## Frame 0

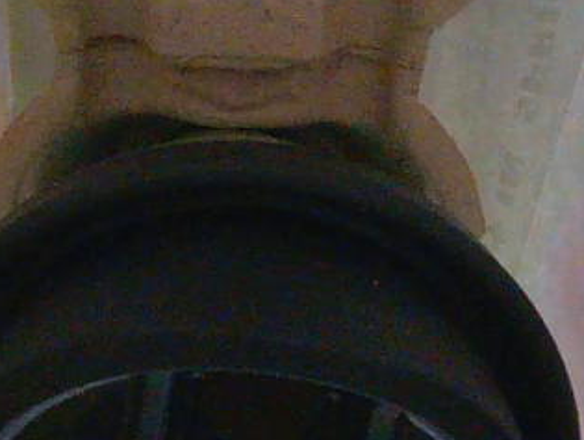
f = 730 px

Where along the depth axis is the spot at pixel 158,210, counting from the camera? It's about 8.2 centimetres away.
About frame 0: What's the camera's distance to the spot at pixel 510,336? 9.2 centimetres.
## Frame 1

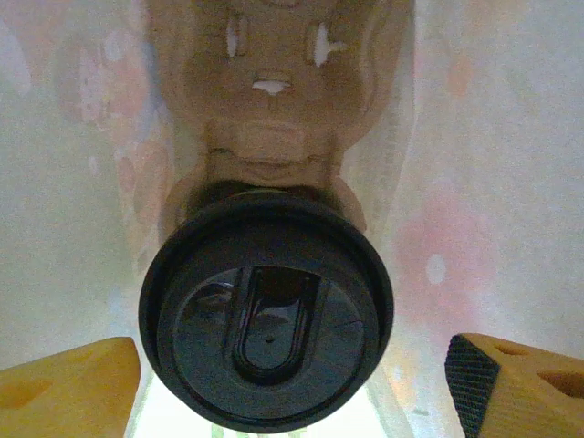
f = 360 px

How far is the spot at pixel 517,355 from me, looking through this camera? The depth is 7.6 centimetres.
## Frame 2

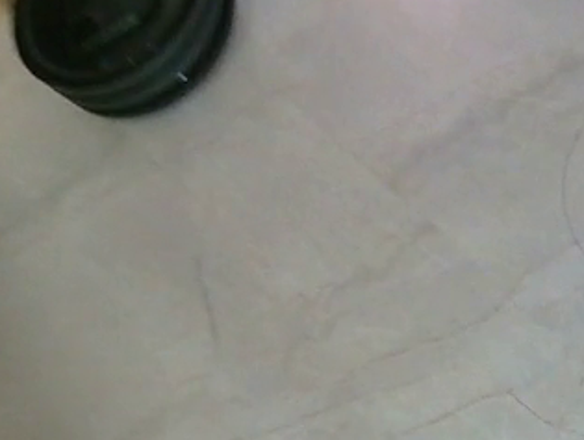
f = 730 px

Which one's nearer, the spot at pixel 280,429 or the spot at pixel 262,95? The spot at pixel 280,429 sits closer.
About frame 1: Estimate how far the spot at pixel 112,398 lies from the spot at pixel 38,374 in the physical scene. I'd say 1.8 centimetres.
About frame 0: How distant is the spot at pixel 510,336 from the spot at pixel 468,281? About 1.0 centimetres.
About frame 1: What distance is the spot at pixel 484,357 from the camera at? Looks like 7.6 centimetres.
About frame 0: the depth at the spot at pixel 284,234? Looks like 8.2 centimetres.
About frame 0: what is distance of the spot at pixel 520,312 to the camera It's roughly 9.0 centimetres from the lens.
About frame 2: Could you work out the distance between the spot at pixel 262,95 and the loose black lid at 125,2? Approximately 7.0 centimetres.
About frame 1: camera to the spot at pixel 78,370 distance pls Estimated at 7.2 centimetres.
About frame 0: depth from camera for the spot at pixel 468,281 About 8.9 centimetres.
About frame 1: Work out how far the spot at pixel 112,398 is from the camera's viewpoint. 8.3 centimetres.
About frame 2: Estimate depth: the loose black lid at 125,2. 30.1 centimetres.
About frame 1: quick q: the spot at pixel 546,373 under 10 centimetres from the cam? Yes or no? Yes.
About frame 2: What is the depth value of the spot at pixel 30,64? Looks like 28.6 centimetres.
